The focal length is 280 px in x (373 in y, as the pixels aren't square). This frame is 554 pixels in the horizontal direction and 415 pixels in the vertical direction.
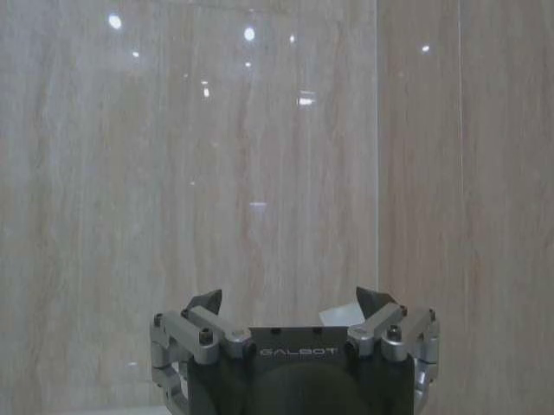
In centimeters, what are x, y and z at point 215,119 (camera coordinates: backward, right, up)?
(-58.8, -13.6, 14.8)

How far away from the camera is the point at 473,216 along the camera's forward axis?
36.0 cm

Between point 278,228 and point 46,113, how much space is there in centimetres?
49.3

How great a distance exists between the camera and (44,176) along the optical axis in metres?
0.542

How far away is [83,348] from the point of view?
526 mm

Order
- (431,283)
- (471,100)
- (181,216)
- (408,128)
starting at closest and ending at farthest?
(471,100) → (431,283) → (408,128) → (181,216)

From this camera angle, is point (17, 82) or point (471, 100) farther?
point (17, 82)

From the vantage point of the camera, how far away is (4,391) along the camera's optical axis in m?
0.501

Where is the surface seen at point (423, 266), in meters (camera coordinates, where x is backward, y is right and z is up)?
(-0.462, 0.239, -0.066)

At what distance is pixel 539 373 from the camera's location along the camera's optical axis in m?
0.278

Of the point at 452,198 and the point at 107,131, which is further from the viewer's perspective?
the point at 107,131

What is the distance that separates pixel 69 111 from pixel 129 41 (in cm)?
16.0

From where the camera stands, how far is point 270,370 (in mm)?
117

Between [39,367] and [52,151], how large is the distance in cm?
30.7

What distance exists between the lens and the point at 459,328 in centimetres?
38.3

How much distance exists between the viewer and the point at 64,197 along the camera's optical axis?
1.784 ft

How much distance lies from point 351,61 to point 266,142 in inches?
9.52

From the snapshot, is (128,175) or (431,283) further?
(128,175)

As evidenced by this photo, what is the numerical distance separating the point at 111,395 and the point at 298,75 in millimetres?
611

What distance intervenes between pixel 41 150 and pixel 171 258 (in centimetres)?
30.0

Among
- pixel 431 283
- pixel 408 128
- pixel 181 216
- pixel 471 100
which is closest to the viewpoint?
pixel 471 100

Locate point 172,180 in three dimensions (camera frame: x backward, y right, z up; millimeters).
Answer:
(-571, -219, 51)

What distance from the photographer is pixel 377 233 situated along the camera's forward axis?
60.1cm
